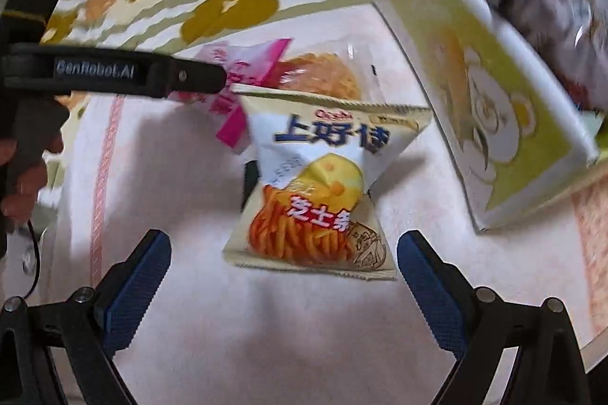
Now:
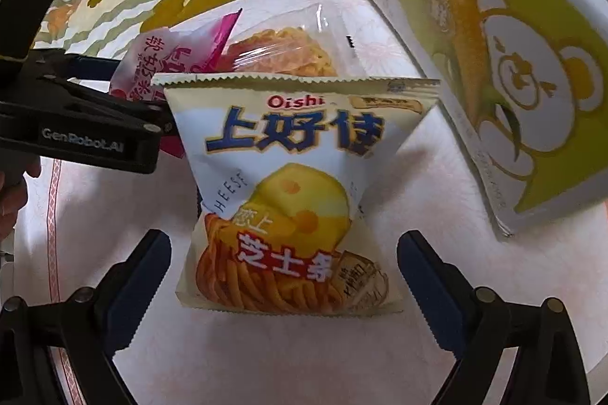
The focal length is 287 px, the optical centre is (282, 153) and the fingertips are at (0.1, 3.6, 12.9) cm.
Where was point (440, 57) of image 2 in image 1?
[438, 90]
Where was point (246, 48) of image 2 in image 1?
[292, 67]
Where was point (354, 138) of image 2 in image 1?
[370, 142]
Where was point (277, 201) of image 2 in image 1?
[319, 175]
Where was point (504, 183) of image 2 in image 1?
[478, 187]
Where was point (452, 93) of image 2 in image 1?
[446, 117]
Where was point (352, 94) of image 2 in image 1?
[371, 113]
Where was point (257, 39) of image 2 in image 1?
[301, 60]
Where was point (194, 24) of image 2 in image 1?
[246, 38]
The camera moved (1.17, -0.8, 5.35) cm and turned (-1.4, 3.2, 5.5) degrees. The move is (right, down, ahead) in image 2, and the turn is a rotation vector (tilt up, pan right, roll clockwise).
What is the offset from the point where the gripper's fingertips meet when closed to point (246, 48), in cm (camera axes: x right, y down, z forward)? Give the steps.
In image 1: (292, 67)
Lens distortion: too large to triangulate
Estimated depth ≈ 18.8 cm
Right of the camera ≈ -2.5 cm
Down from the camera ≈ -7.3 cm
Offset = (right, down, depth) − fingertips = (-2.5, -7.3, 18.8) − (0.1, 3.6, 12.9) = (-2.6, -10.9, 5.9) cm
Between the fingers? no
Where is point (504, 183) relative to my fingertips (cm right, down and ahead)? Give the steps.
In image 1: (478, 187)
Lens distortion: too large to triangulate
Estimated depth ≈ 11.4 cm
Right of the camera ≈ 11.4 cm
Down from the camera ≈ 1.6 cm
Offset = (right, down, depth) − fingertips = (11.4, 1.6, 11.4) − (0.1, 3.6, 12.9) = (11.3, -2.0, -1.5) cm
Between the fingers? no
